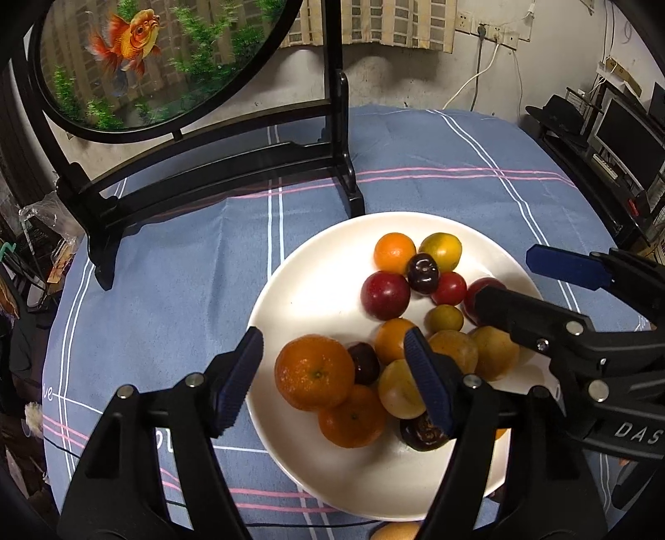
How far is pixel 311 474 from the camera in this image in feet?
0.398

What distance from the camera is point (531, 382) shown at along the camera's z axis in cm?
14.7

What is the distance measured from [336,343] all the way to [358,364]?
3.5 cm

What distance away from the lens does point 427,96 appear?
0.787 meters

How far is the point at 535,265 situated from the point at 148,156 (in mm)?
354

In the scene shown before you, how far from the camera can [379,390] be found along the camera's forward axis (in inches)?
5.48

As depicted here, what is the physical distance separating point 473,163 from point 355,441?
356mm

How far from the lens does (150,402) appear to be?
63mm

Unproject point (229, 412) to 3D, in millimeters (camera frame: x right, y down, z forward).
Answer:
(-34, 50, 70)

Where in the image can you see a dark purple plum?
(423, 268)

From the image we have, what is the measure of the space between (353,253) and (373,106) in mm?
339

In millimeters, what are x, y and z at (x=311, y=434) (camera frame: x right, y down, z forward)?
(-15, 120, 149)

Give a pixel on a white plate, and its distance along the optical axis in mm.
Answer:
(308, 266), 213 mm

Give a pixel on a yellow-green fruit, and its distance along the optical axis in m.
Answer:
(442, 250), 0.200 m

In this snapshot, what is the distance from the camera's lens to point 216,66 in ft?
0.535

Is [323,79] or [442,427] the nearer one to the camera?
[442,427]

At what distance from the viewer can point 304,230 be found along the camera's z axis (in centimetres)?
26.8

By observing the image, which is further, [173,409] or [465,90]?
[465,90]

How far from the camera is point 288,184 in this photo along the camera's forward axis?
12.29 inches

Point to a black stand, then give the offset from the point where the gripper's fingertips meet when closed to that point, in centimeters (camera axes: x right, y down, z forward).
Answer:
(233,166), offset (-11.2, -14.4, 13.0)

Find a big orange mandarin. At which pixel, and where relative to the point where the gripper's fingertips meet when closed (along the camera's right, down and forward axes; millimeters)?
[315, 373], offset (-8, 21, -10)

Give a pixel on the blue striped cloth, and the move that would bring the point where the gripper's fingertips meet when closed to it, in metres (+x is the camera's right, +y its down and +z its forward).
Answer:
(166, 291), offset (-0.172, -0.005, 0.095)
